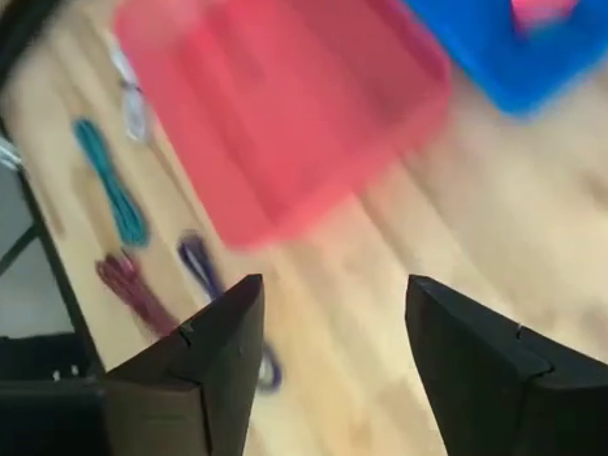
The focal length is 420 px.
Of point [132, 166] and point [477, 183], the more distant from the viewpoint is point [132, 166].
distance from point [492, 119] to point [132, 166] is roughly 33.6 centimetres
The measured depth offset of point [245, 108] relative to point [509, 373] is 30.7 centimetres.
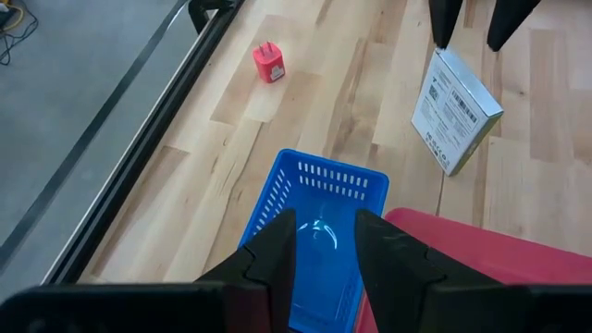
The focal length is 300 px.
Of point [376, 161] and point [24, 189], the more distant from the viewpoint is point [24, 189].
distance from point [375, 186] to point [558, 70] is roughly 33.4 centimetres
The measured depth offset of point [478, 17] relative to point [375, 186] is 16.1 centimetres.
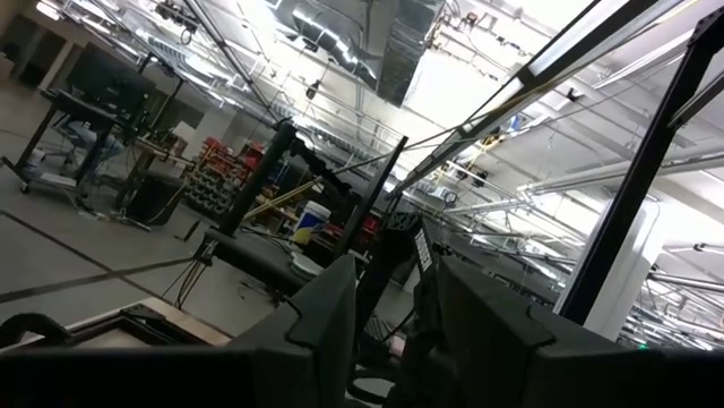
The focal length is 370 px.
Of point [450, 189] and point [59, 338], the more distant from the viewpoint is point [450, 189].
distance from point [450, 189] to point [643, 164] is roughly 433.9 centimetres
